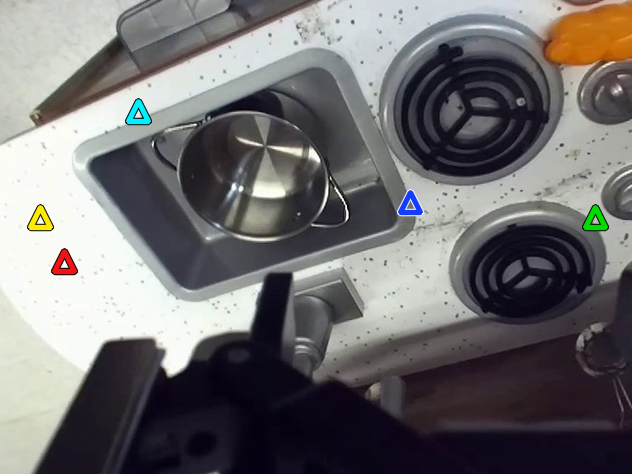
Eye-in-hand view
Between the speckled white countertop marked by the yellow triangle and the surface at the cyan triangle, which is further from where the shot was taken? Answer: speckled white countertop marked by the yellow triangle
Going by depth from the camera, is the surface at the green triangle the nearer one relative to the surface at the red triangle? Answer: Yes
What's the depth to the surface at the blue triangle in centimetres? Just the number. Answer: 50.2
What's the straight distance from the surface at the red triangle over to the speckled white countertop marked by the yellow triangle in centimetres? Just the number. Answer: 5.2
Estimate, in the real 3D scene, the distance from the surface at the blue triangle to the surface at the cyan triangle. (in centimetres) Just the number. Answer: 23.6
